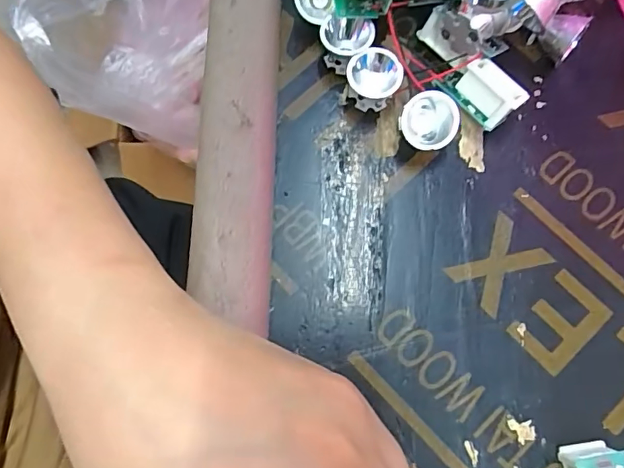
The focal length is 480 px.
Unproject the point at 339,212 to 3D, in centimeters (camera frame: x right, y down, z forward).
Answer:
(1.2, -0.9, 20.6)

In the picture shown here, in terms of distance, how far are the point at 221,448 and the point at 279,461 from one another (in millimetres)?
15

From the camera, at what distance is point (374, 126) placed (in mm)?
216

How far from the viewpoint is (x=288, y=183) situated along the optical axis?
0.209m

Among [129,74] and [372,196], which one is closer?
[372,196]

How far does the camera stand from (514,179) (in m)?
0.207

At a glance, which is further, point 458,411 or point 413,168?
point 413,168

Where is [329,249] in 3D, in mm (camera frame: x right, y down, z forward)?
(7, 7, 202)

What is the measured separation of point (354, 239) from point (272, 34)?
10.2 cm

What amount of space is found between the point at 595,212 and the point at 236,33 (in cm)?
17.4

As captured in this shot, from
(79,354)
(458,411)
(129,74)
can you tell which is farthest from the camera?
(129,74)

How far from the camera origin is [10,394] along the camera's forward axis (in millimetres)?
241

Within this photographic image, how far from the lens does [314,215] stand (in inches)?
8.09

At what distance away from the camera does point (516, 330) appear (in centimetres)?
19.2

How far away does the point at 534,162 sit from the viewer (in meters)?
0.208

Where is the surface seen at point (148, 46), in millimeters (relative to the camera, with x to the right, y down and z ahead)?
(-201, -230, 592)

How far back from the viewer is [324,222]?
204mm

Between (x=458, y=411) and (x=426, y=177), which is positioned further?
(x=426, y=177)

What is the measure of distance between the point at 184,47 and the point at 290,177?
17.85 inches

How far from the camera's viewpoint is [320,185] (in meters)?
0.209

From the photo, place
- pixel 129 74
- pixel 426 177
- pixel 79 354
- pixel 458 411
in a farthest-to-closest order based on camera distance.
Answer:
pixel 129 74, pixel 426 177, pixel 458 411, pixel 79 354

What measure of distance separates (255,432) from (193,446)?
0.053 ft

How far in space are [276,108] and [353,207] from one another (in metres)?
0.058
